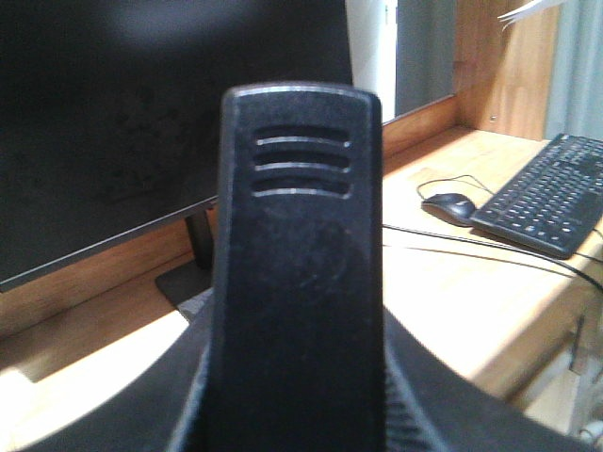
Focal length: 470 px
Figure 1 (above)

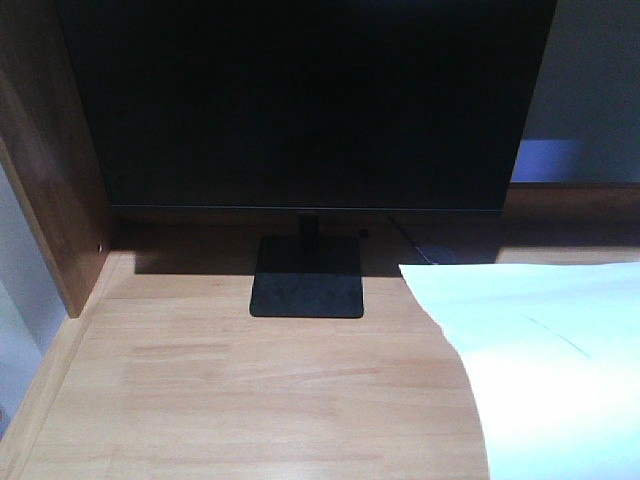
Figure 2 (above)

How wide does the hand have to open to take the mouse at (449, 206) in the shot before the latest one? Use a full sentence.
The width of the mouse at (449, 206) in the shot before the latest one is 5.2 centimeters.
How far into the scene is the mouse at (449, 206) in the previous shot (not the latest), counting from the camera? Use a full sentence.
From where the picture was taken, the mouse at (449, 206) in the previous shot (not the latest) is about 79.9 centimeters away.
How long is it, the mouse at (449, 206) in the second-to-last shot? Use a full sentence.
The object referred to as the mouse at (449, 206) in the second-to-last shot is roughly 8.4 centimeters long.
